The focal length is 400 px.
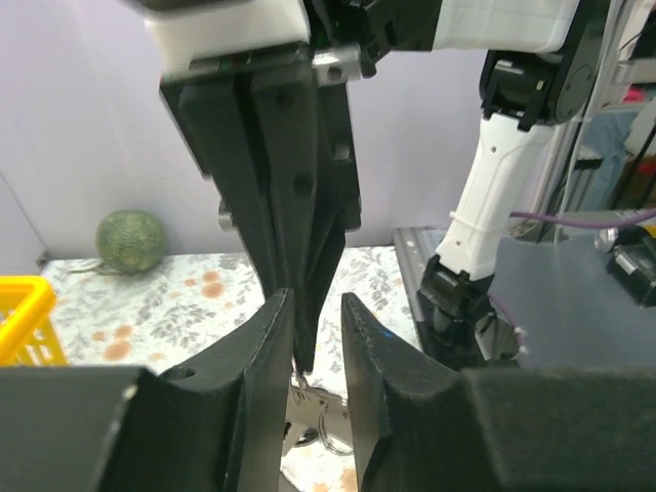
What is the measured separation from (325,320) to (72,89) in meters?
0.570

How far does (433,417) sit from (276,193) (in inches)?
5.04

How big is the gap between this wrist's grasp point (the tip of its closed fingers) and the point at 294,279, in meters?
0.020

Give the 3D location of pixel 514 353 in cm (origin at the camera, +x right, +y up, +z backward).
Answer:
(28.4, -15.1, -58.4)

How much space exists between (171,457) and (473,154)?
797 mm

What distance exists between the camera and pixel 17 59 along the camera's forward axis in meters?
0.636

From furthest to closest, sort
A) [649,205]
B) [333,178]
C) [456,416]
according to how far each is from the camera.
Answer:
[649,205], [333,178], [456,416]

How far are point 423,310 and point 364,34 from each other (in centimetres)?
50.0

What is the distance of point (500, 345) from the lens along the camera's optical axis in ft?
1.946

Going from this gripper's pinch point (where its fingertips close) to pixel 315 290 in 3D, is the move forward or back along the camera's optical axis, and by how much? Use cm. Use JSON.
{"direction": "forward", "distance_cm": 4.3}

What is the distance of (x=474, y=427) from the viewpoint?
3.4 cm

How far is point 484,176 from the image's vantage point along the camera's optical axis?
0.455m

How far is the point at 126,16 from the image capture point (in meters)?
0.602

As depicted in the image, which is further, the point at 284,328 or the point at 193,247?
the point at 193,247

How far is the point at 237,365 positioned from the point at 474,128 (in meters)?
0.745

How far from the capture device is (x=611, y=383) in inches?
1.29

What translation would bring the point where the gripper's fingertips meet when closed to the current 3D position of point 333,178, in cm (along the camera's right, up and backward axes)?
(0.8, 5.1, -3.9)

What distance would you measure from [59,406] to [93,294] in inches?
31.79

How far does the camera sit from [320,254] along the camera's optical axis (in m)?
0.200

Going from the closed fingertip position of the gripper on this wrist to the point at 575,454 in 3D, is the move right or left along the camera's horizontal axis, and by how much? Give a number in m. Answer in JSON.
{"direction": "right", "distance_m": 0.020}

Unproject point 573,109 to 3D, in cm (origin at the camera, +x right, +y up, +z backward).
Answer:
(25.8, 14.3, -40.5)

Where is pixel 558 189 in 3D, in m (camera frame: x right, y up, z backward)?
(0.445, 0.113, -0.745)

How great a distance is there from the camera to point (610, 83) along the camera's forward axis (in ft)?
2.067

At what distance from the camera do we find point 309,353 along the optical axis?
0.171 metres

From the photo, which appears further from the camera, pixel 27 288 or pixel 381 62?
pixel 381 62

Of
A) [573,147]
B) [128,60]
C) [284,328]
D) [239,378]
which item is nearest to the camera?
[239,378]
